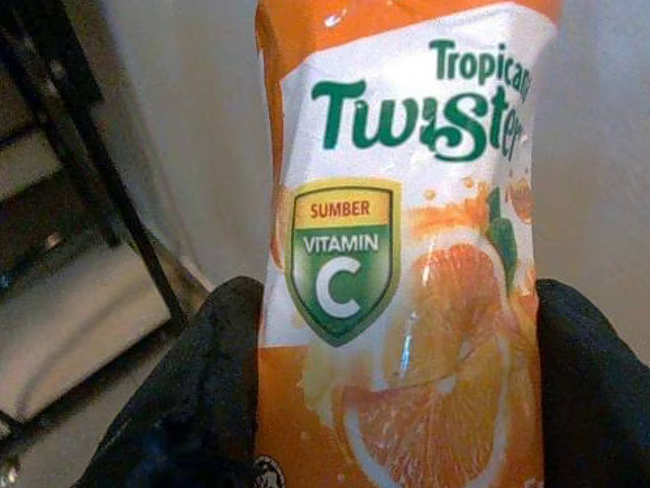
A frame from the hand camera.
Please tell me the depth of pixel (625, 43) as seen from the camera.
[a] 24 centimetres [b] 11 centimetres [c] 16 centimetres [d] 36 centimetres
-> c
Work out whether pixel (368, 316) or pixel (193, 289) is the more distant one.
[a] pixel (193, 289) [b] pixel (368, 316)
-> a
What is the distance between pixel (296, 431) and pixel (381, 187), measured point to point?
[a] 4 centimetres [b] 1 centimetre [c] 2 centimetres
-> a
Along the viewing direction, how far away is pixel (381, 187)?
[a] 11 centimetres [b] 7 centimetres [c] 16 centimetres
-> b
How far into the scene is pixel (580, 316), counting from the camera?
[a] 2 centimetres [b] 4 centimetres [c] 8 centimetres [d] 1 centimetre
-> c
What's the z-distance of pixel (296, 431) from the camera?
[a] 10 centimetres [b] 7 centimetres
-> b
